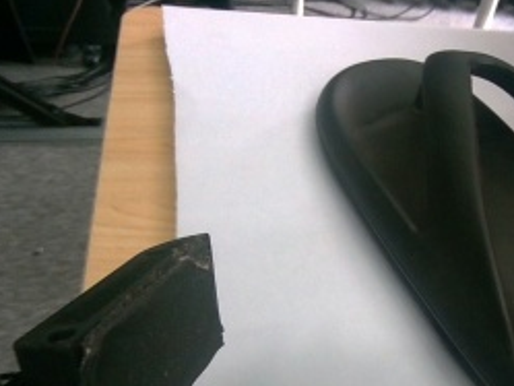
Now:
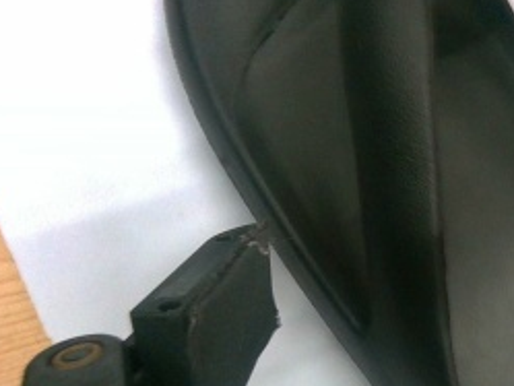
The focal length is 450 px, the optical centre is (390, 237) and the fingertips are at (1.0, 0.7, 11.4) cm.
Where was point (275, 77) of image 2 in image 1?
[370, 138]
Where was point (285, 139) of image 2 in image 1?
[375, 161]
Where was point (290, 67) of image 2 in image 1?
[381, 136]
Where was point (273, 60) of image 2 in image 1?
[369, 132]
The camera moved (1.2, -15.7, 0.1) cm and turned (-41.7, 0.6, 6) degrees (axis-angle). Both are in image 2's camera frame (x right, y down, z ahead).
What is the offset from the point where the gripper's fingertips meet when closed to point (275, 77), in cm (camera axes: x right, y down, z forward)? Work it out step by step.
In image 1: (370, 138)
Lens distortion: small
With the camera's turn undone = (370, 138) rotated by (41.7, -0.6, -6) degrees = (307, -378)
Parallax in y = -378 − 77 = -455 px
Pixels from centre = -378 − 237 = -615 px
Depth = (focal length × move down − pixels from centre × move ahead) ÷ parallax = (450 × (-15.7) − (-615) × 0.1) ÷ (-455) = (-7065 − (-61.5)) ÷ (-455) = -7003.5 ÷ (-455) = 15.4 cm
Right of the camera = (x − centre x) × depth ÷ focal length = (275 − 390) × 15.4 ÷ 450 = -3.9 cm
Down from the camera = (y − centre y) × depth ÷ focal length = (77 − 237) × 15.4 ÷ 450 = -5.5 cm
Offset = (right, down, depth) − fingertips = (-3.9, -5.5, 15.4) − (1.0, 0.7, 11.4) = (-4.9, -6.2, 4.0) cm
If I closed now, would that point be between the fingertips? no
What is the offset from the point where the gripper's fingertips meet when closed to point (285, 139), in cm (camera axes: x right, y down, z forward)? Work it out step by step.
In image 1: (375, 161)
Lens distortion: small
With the camera's turn undone = (375, 161) rotated by (41.7, -0.6, -6) degrees = (323, -319)
Parallax in y = -319 − 139 = -458 px
Pixels from centre = -319 − 237 = -556 px
Depth = (focal length × move down − pixels from centre × move ahead) ÷ parallax = (450 × (-15.7) − (-556) × 0.1) ÷ (-458) = (-7065 − (-55.6)) ÷ (-458) = -7009.4 ÷ (-458) = 15.3 cm
Right of the camera = (x − centre x) × depth ÷ focal length = (285 − 390) × 15.3 ÷ 450 = -3.6 cm
Down from the camera = (y − centre y) × depth ÷ focal length = (139 − 237) × 15.3 ÷ 450 = -3.3 cm
Offset = (right, down, depth) − fingertips = (-3.6, -3.3, 15.3) − (1.0, 0.7, 11.4) = (-4.6, -4.0, 3.9) cm
If I closed now, would that point be between the fingertips? no
